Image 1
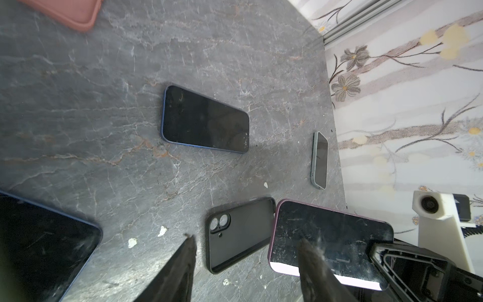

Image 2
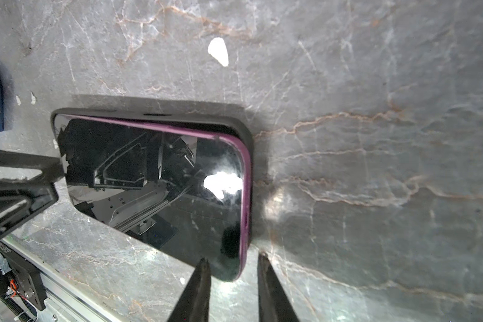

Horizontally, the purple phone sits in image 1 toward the right.
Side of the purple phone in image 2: left.
